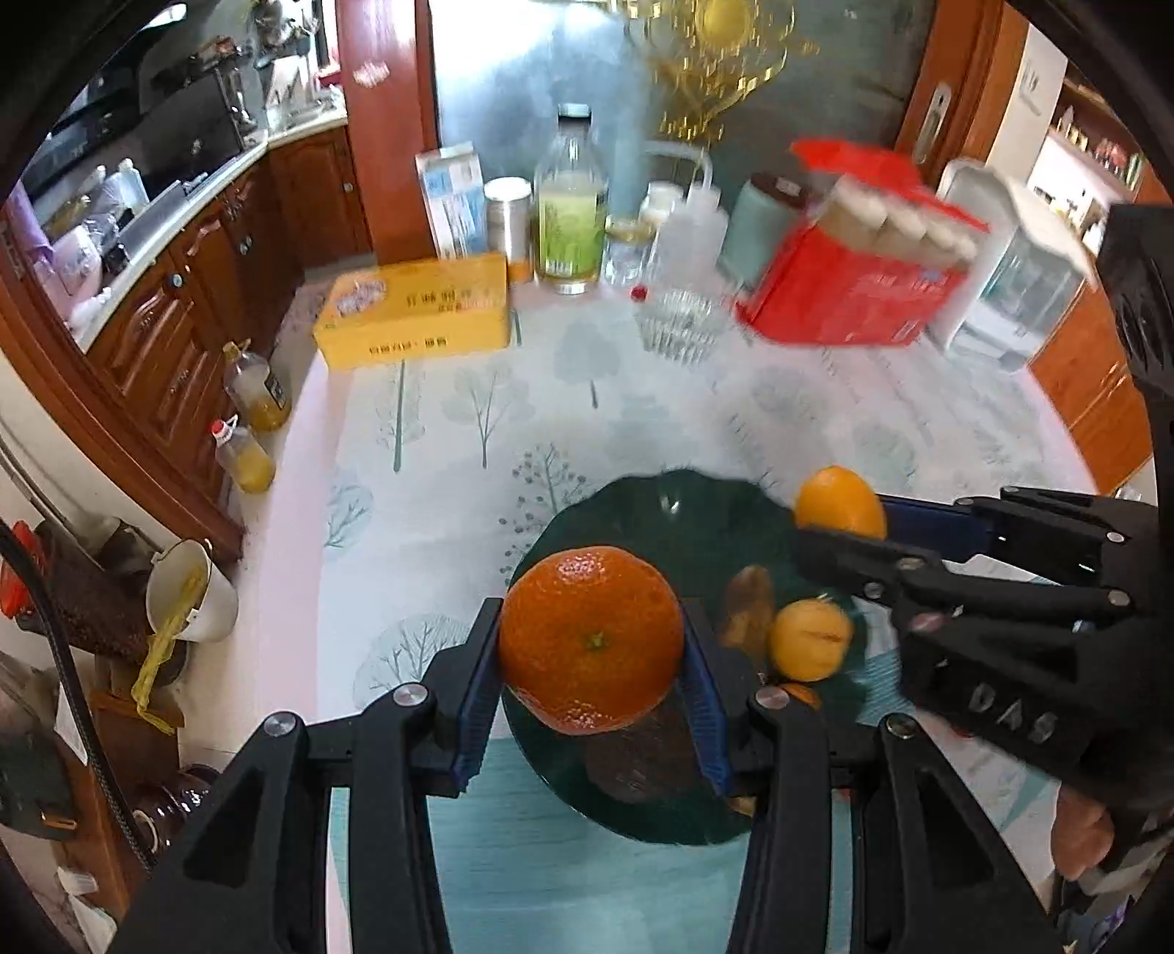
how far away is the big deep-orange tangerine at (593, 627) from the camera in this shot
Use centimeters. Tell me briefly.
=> The camera is separated from the big deep-orange tangerine at (593, 627) by 9.4 cm.
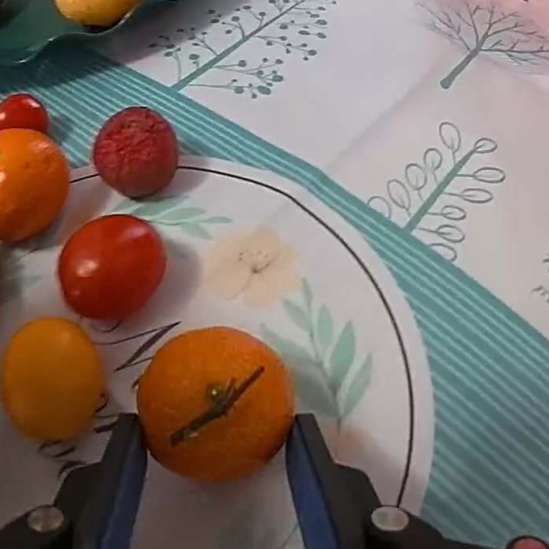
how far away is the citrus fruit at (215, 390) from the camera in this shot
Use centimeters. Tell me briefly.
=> The camera is separated from the citrus fruit at (215, 390) by 10.6 cm.
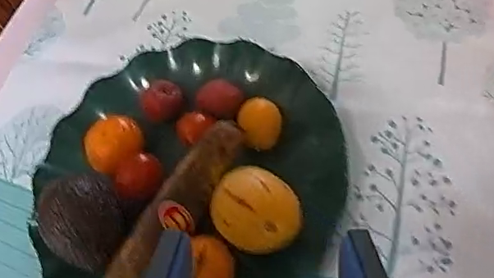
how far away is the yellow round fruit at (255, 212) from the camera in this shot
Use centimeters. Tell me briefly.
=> The camera is separated from the yellow round fruit at (255, 212) by 28.8 cm.
